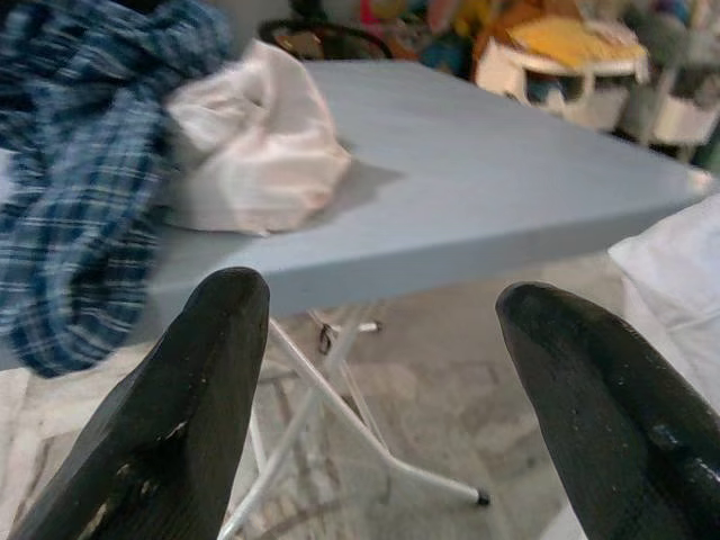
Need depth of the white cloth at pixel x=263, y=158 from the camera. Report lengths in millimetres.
358 mm
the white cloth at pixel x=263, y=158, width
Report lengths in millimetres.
134 mm
